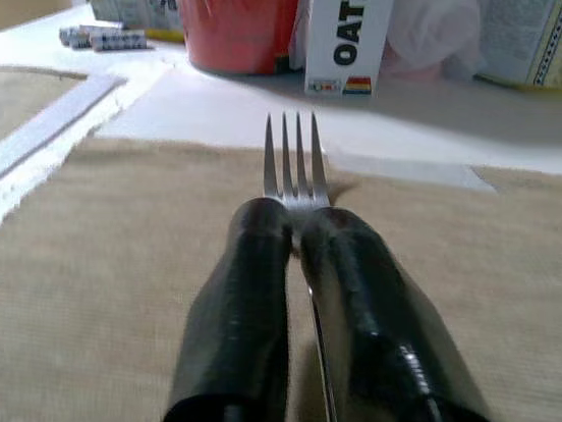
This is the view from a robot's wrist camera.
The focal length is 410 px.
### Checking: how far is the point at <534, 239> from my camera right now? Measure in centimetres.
14.9cm

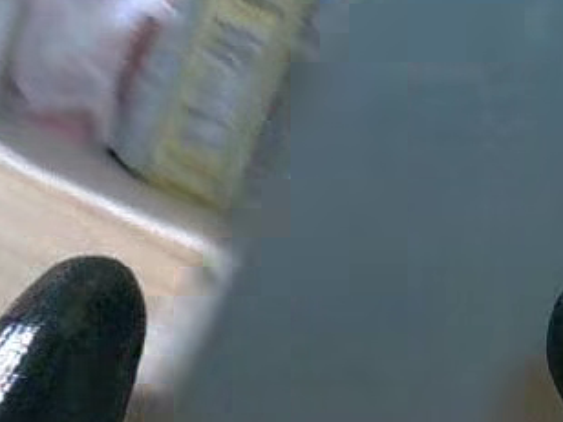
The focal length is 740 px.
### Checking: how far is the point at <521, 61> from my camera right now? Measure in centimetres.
12.0cm

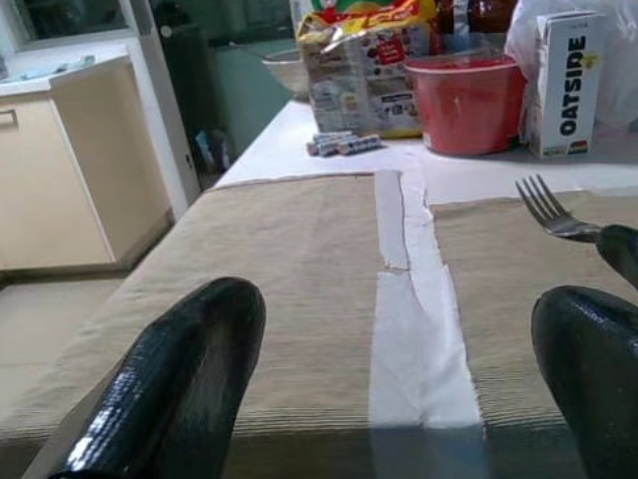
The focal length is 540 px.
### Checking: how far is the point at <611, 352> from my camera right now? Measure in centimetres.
7.4cm

